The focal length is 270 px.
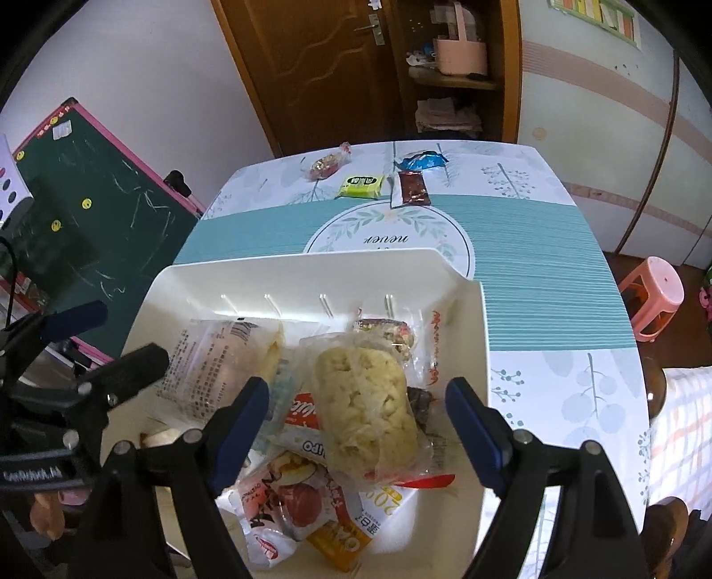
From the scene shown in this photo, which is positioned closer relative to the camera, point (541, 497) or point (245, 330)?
point (541, 497)

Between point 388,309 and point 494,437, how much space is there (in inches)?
6.60

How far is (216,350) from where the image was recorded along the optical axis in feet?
0.613

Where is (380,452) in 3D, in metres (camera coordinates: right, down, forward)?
(0.013, 0.082, 0.137)

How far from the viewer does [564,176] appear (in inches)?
27.90

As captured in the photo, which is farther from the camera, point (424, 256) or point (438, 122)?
point (438, 122)

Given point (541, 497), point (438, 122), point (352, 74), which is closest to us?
point (541, 497)

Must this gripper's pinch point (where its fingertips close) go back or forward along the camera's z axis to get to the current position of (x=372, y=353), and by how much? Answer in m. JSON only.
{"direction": "forward", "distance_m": 0.047}

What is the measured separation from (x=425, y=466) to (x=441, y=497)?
3.7 cm

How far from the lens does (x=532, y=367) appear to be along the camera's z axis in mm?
197

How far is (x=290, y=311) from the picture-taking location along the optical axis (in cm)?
26.4

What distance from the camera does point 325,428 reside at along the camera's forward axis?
151 millimetres

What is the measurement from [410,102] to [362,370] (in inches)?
57.46

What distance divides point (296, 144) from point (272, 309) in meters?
1.580

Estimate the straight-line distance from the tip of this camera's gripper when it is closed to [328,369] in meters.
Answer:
0.041

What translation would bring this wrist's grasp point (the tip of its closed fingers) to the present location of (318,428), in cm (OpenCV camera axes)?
(-2.6, 4.2, 3.2)

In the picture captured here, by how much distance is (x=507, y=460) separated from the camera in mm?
62

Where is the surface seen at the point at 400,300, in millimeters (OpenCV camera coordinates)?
(36, -5, 223)

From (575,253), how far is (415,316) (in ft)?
0.742

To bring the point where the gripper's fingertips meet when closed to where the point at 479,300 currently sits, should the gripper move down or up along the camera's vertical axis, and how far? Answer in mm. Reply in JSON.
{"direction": "up", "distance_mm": 40}

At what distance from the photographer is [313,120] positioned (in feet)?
4.232

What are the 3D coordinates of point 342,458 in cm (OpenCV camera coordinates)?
(-0.8, 8.7, 13.9)

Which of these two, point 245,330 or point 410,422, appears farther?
point 245,330

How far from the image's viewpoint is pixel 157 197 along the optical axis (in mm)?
555

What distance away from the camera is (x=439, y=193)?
338 millimetres

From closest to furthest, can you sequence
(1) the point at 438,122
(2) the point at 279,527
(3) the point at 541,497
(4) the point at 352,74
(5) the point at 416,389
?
1. (3) the point at 541,497
2. (2) the point at 279,527
3. (5) the point at 416,389
4. (1) the point at 438,122
5. (4) the point at 352,74

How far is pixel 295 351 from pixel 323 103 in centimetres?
150.1
